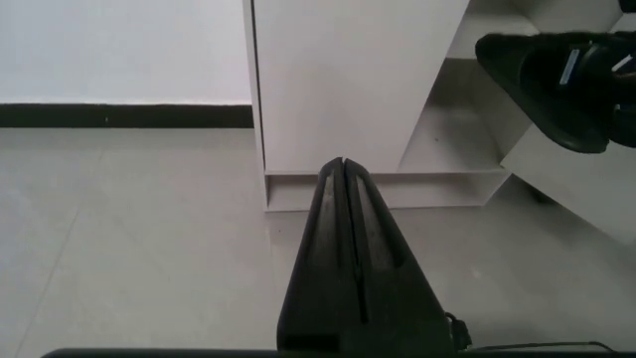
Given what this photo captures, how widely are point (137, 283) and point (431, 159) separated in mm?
548

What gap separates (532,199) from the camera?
2.325 ft

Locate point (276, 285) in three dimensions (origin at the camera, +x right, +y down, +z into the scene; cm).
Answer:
(-6.8, 17.3, 55.1)

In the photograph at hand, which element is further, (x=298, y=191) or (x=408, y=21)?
(x=298, y=191)

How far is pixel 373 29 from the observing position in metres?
0.351

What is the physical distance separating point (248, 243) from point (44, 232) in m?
0.355

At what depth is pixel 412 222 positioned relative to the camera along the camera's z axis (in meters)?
0.647

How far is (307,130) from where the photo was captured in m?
0.464

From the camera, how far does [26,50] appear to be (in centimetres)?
57.2

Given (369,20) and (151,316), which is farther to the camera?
(151,316)

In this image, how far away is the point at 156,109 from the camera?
2.236 feet

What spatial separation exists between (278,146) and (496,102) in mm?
422

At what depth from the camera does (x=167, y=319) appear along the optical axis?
0.503 metres

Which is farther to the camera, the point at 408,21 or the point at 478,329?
the point at 478,329

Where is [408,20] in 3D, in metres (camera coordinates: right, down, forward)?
(0.099, -0.176, 0.347)

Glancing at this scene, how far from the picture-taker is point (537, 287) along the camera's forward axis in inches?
23.40

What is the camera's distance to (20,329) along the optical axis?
1.569ft

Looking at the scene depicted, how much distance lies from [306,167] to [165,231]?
28.5 centimetres

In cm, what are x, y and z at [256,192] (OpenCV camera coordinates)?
(-12.0, 1.7, 65.1)

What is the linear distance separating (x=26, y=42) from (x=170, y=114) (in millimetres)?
254

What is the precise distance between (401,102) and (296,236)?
1.013 feet
